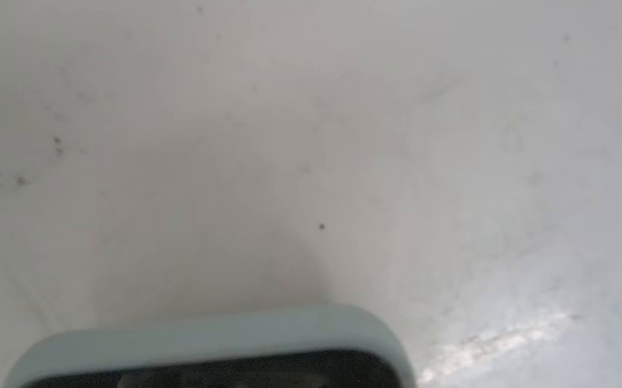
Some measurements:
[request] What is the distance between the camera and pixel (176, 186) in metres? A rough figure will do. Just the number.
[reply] 0.08
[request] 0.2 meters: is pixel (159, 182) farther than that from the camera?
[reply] No.
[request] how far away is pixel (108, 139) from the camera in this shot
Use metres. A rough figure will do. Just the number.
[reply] 0.08
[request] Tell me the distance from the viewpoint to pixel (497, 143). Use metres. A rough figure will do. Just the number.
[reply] 0.09
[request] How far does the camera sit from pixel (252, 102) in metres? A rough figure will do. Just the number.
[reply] 0.08
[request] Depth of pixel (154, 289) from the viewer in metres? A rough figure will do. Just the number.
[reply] 0.08
